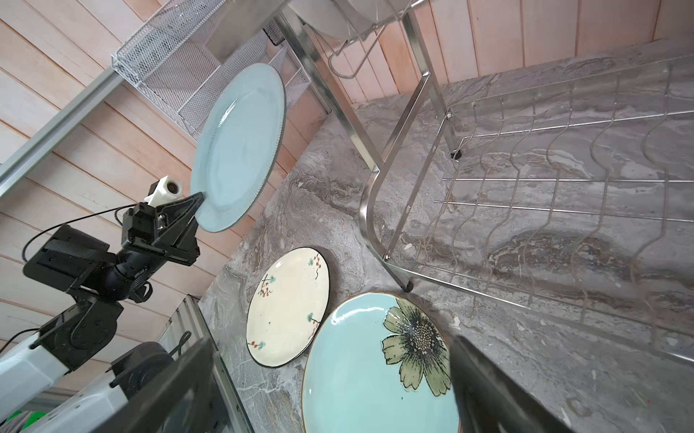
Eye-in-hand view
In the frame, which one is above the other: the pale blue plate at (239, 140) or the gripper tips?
the pale blue plate at (239, 140)
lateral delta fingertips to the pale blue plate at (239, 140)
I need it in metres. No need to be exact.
0.13 m left
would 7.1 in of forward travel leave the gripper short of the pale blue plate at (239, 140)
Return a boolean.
true
